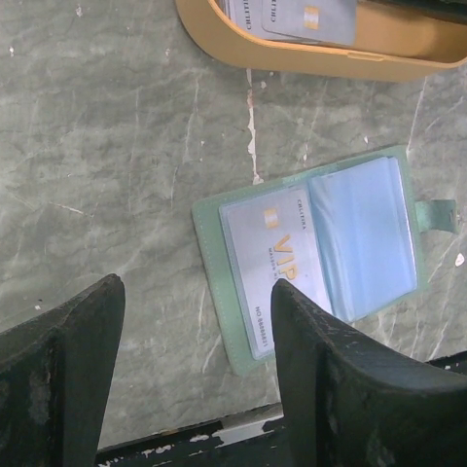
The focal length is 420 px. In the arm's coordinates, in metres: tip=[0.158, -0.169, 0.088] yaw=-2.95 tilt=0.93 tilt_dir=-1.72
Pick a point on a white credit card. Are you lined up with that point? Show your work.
White credit card: pixel (268, 221)
Where the gripper would land if it went straight down: (139, 264)
Error right in the picture ≈ 0.072 m
Error up in the picture ≈ 0.024 m
Picture right, in the arm's axes = (cos(yaw), sin(yaw)) = (cos(-2.95), sin(-2.95)) = (-0.982, -0.190)
Picture up, in the arm's axes = (-sin(yaw), cos(yaw)) = (0.190, -0.982)
Move = error right · picture right + error up · picture up = 0.072 · (-0.982, -0.190) + 0.024 · (0.190, -0.982) = (-0.066, -0.037) m
New position = tip + move = (0.158, -0.169) + (-0.066, -0.037) = (0.092, -0.206) m
Length of the move = √((-0.066)² + (-0.037)²) = 0.076 m
Lined up (within 0.02 m)? 0.076 ≥ 0.02, so no
